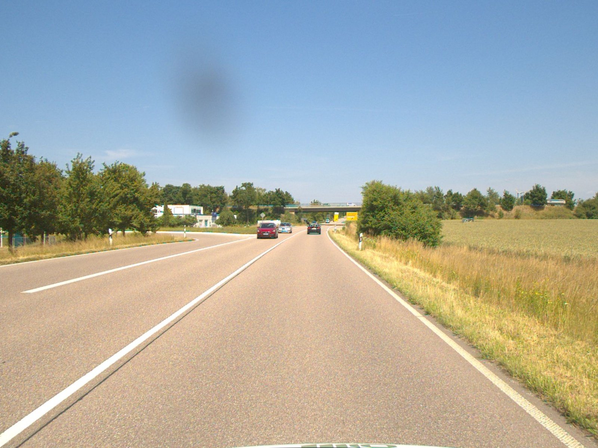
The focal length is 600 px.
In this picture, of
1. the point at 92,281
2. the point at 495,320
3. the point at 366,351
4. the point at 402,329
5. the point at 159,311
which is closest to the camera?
the point at 366,351

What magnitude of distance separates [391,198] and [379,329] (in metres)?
46.7

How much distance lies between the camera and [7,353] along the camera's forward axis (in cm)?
700

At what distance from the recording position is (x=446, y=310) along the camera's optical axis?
9.84 m

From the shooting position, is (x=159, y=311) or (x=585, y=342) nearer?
(x=585, y=342)

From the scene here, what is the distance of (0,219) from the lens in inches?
1233

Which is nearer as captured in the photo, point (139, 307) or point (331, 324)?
point (331, 324)

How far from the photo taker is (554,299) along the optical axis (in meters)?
11.7

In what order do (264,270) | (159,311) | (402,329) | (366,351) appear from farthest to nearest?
(264,270) > (159,311) > (402,329) > (366,351)

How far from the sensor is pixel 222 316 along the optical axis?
9663mm

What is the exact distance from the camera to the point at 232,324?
9.05m

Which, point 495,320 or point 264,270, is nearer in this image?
point 495,320

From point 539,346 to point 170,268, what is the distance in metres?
14.0

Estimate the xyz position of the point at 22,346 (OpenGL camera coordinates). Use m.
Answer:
(-3.34, -1.41, -7.40)

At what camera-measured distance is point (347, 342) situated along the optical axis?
7.72 metres

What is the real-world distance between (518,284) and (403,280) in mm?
2785

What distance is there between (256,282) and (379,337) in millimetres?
7511

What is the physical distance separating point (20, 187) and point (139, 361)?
2779 cm

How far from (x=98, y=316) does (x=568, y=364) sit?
6.90 metres

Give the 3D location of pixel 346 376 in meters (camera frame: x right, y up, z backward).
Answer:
(0.48, -1.48, -6.13)

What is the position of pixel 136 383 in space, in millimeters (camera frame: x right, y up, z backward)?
(-1517, -1428, -5704)

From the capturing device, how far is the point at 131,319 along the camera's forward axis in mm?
9367

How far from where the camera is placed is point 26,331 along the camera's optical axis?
27.4ft
